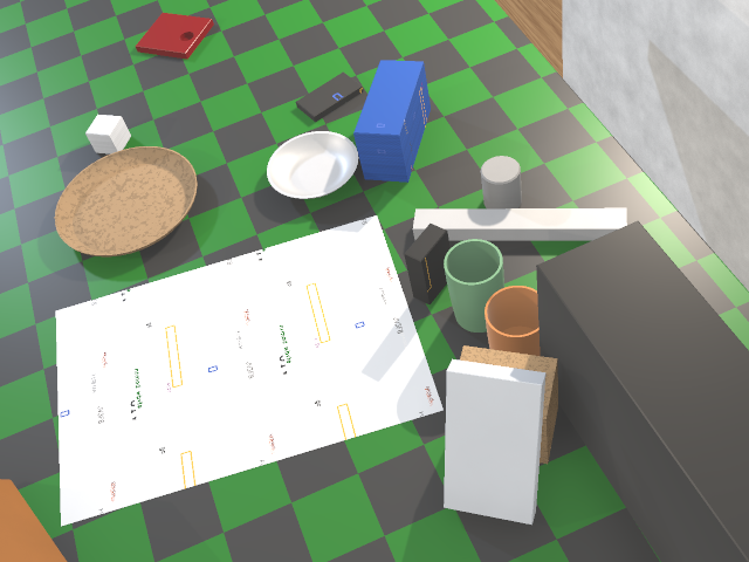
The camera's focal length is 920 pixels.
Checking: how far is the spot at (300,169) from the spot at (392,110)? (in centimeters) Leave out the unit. 11.1
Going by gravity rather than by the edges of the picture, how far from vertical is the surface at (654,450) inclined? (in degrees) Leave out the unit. 0
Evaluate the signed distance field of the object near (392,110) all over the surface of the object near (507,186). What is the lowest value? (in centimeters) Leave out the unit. 7.3
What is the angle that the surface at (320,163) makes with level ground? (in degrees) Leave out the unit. 0
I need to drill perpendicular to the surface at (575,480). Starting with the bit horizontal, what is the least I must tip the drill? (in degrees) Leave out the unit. 90
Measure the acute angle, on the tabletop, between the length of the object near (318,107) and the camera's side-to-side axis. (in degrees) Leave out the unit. 37
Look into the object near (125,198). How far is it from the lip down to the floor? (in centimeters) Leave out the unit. 1.2
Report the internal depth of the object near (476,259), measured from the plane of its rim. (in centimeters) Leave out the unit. 6.2
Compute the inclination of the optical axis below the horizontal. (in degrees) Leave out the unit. 51
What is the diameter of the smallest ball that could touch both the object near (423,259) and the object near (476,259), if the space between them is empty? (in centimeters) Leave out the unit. 1.7
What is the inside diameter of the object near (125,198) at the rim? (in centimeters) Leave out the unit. 13.6
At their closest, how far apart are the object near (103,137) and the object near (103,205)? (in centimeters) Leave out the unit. 1.2
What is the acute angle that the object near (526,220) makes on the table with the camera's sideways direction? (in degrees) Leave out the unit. 8
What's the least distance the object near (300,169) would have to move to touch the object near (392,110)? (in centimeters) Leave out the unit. 0.5
